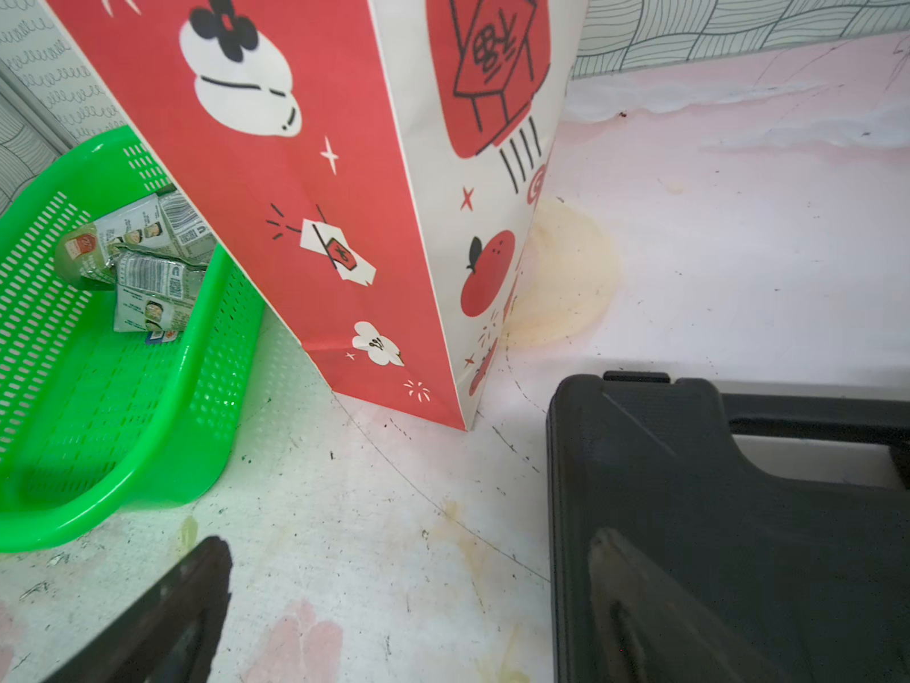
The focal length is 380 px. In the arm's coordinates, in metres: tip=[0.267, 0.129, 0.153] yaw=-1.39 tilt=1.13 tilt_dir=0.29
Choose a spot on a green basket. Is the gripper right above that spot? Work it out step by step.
Green basket: pixel (36, 420)
Spot straight below the gripper: (463, 602)
Gap right in the image ≈ -0.362 m
Gap up in the image ≈ 0.124 m
Image right, in the arm's axes = (cos(yaw), sin(yaw)) = (cos(-1.39), sin(-1.39)) = (0.180, -0.984)
Image up, in the arm's axes = (-sin(yaw), cos(yaw)) = (0.984, 0.180)
Move = gap right * image right + gap up * image up = -0.362 * (0.180, -0.984) + 0.124 * (0.984, 0.180) = (0.057, 0.379) m
Target = tip + move = (0.267, 0.129) + (0.057, 0.379) = (0.324, 0.508) m
Distance to move = sqrt(0.057^2 + 0.379^2) = 0.383 m
Lined up (within 0.02 m)? 0.383 >= 0.02, so no
